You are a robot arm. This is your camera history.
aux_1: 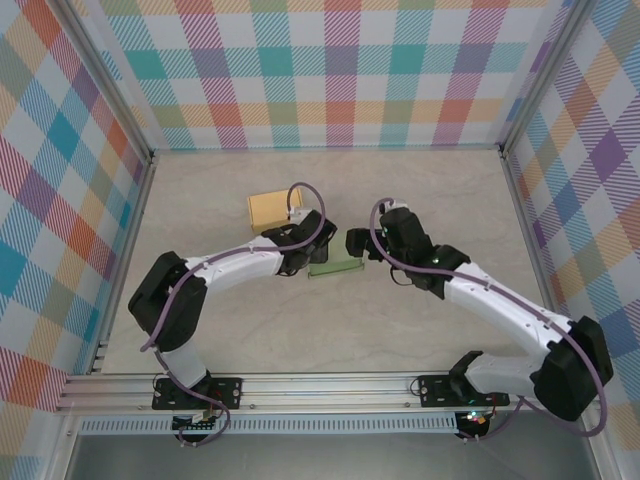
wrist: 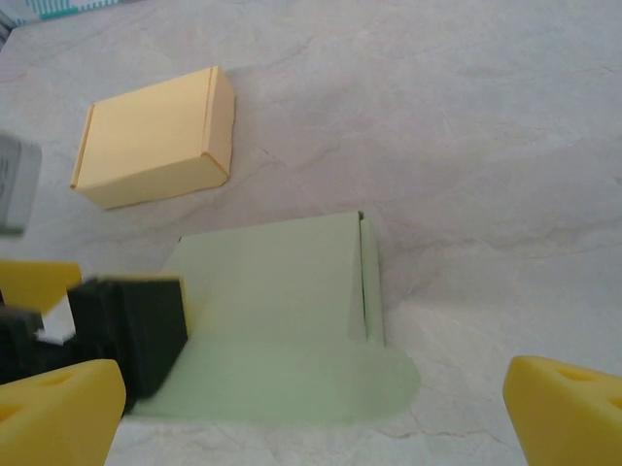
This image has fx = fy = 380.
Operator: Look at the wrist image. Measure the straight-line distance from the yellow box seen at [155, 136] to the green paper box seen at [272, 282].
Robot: Looks like 20.6 centimeters.
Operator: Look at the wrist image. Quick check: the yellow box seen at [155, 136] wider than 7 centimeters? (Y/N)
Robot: Y.
